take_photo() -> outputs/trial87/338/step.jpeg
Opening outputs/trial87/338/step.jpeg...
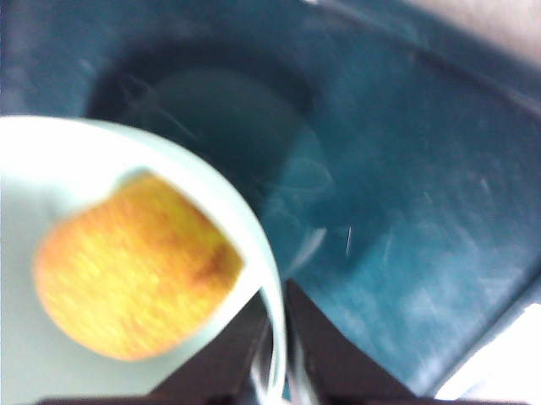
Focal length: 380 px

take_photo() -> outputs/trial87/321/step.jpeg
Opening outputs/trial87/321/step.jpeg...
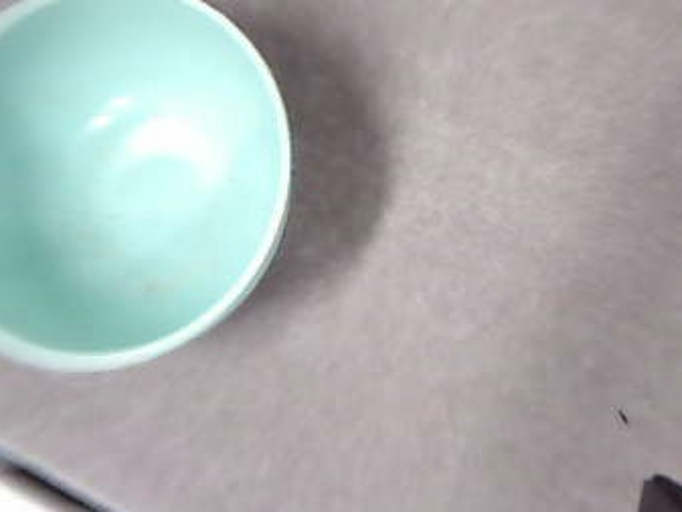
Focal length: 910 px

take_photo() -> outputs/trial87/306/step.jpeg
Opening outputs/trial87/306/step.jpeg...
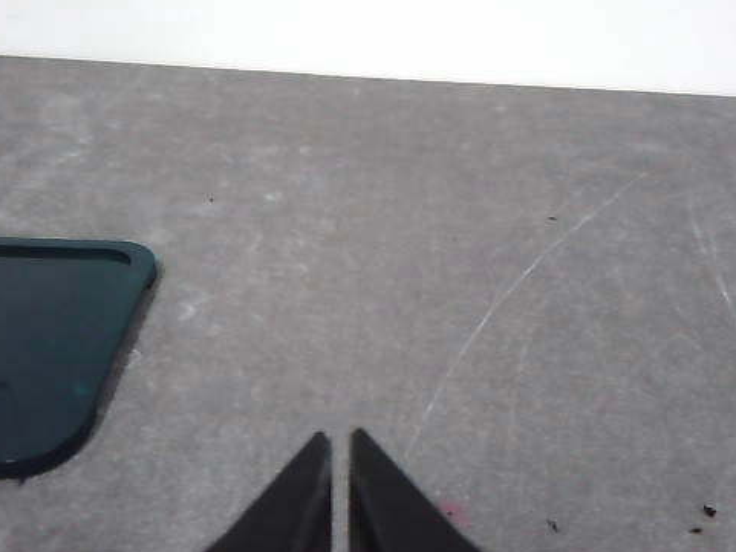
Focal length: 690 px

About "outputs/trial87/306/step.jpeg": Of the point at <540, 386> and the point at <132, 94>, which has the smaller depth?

The point at <540, 386>, by the look of it.

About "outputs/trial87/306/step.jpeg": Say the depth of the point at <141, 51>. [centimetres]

Looks like 67.7 centimetres.

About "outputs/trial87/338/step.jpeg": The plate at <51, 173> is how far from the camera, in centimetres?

Depth: 12.9 centimetres.

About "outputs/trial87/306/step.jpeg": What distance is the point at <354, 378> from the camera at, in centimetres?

Close to 31.2 centimetres.

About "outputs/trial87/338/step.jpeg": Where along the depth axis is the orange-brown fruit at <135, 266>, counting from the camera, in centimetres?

It's about 10.9 centimetres away.

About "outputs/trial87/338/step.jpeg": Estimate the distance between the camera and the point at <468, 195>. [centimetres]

About 12.7 centimetres from the camera.

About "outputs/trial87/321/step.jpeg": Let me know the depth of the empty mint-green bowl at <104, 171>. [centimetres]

Roughly 32.8 centimetres from the viewpoint.

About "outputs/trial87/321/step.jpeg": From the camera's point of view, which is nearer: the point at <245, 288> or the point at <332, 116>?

The point at <245, 288>, I think.

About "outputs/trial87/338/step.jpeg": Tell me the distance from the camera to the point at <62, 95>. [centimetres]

The point at <62, 95> sits about 14.3 centimetres away.

